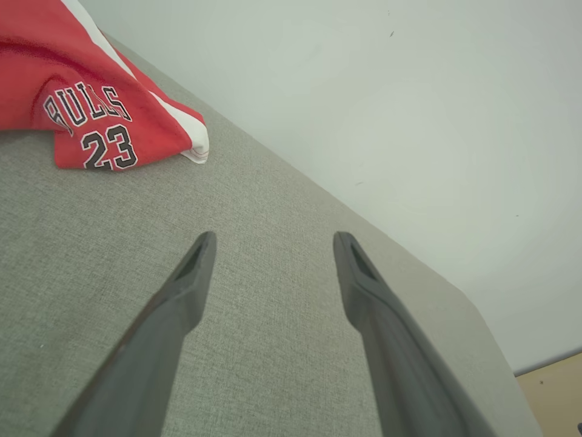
Judging by eye, point (x=494, y=389) is 0.453 m from the camera.
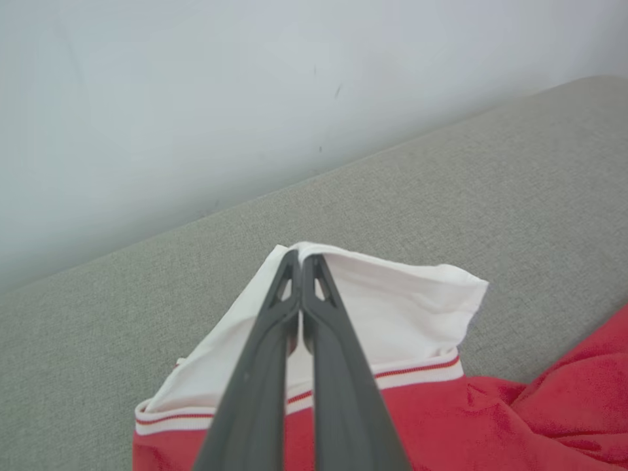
Judging by eye, point (x=198, y=241) is 0.295 m from the camera.
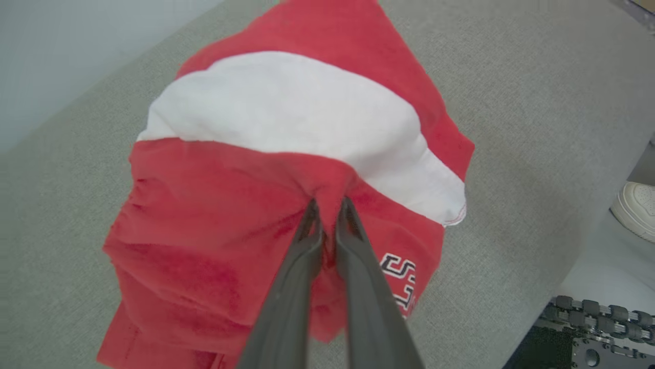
Judging by eye, point (x=495, y=108) is 0.233 m from the camera.
